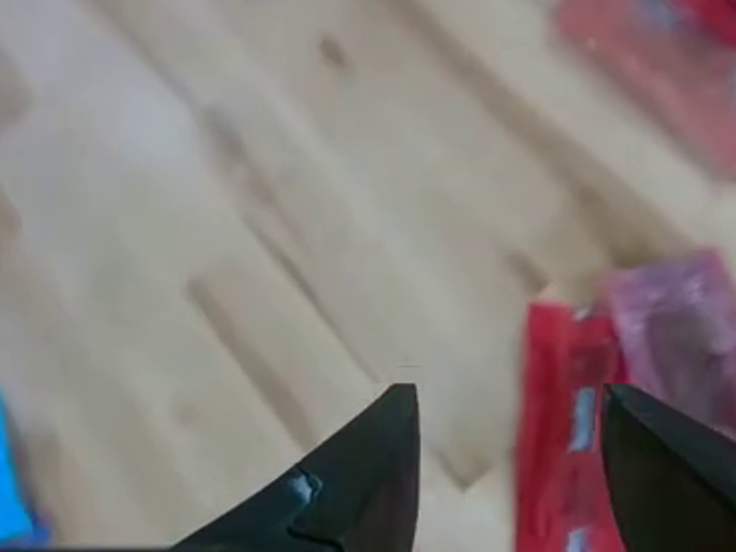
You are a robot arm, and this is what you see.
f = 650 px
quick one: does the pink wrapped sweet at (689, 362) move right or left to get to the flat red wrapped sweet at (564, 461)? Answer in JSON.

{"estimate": "left"}

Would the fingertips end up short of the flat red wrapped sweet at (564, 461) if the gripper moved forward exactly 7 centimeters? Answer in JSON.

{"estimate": true}

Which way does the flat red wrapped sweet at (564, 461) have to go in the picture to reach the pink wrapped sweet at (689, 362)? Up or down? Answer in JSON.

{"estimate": "up"}

